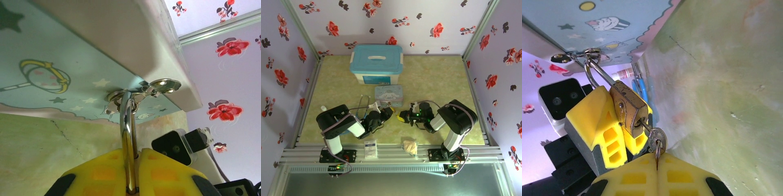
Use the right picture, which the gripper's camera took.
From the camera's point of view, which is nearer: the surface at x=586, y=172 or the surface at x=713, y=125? surface at x=713, y=125
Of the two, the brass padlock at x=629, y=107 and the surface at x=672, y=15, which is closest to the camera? brass padlock at x=629, y=107
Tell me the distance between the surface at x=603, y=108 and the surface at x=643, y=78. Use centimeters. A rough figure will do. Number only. 20
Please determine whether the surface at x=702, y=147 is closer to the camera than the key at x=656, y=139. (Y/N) N
